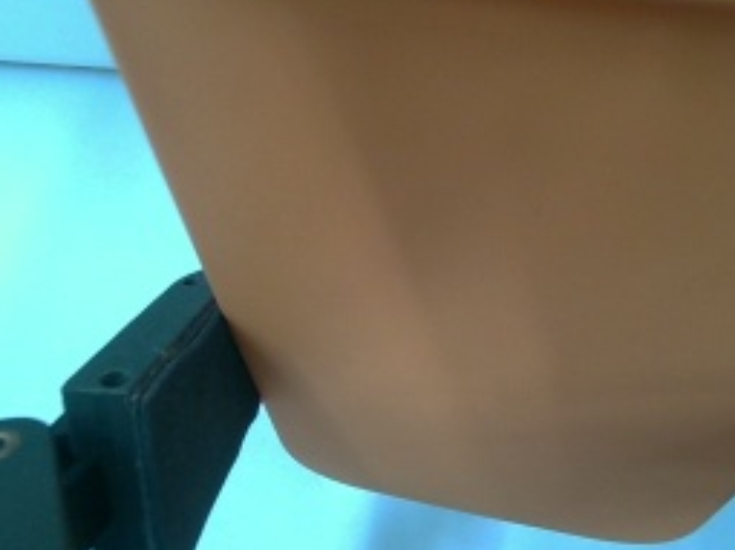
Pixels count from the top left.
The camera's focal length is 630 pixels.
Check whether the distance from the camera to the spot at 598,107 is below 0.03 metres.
no
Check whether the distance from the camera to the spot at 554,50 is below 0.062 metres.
yes
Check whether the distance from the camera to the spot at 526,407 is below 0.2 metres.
yes
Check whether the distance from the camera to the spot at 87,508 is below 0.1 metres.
yes
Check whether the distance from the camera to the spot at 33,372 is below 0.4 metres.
yes
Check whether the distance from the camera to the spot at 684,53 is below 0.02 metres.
no
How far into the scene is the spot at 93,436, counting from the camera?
Approximately 0.069 metres.
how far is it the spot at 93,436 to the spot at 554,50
Around 0.059 metres.
